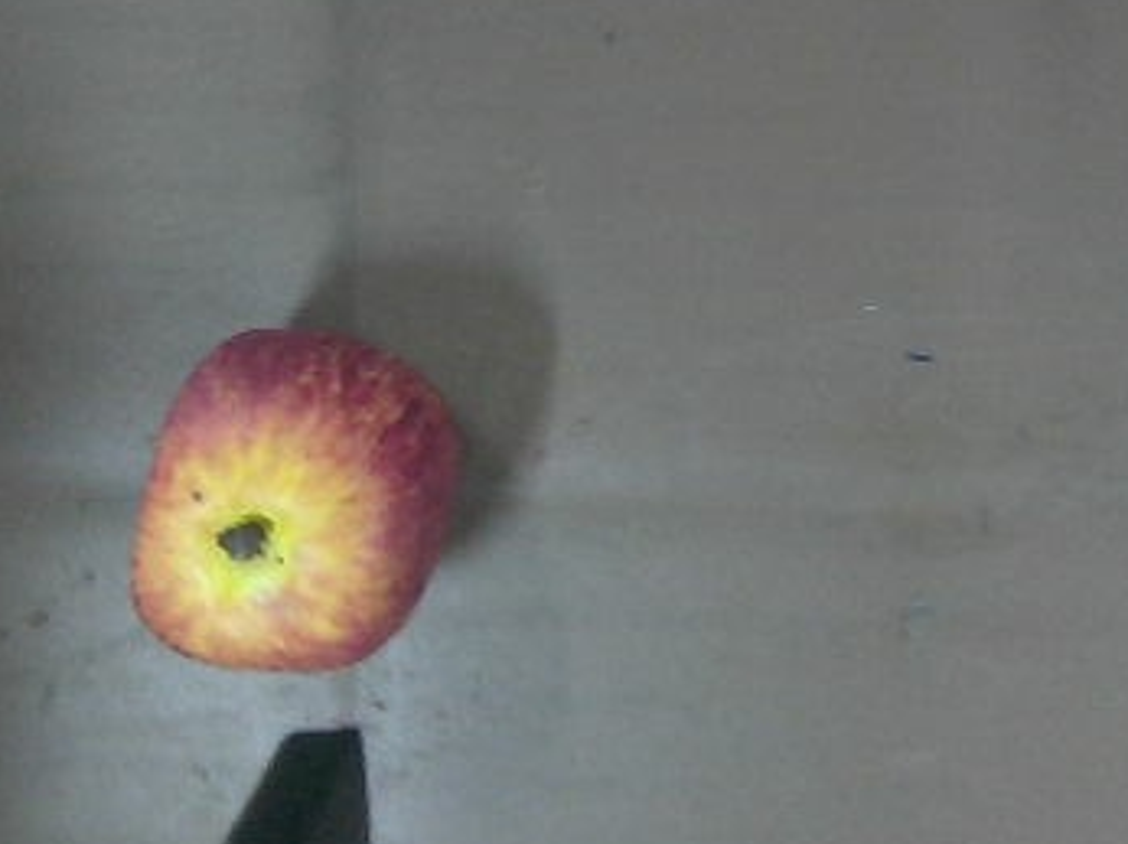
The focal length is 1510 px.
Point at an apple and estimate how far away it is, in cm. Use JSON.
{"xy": [291, 526], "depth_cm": 29.3}
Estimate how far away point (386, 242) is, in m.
0.352
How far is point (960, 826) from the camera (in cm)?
35.4
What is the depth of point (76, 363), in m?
0.356
